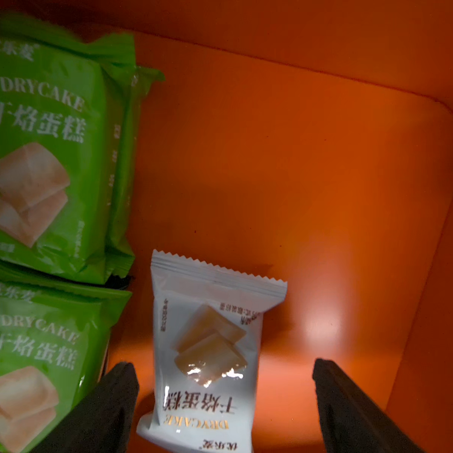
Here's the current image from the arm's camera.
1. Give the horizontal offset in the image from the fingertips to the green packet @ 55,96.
5.2 cm to the left
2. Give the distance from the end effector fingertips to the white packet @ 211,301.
2.4 cm
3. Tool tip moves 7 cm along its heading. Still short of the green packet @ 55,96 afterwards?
No
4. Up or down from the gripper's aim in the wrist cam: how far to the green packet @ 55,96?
8.6 cm up
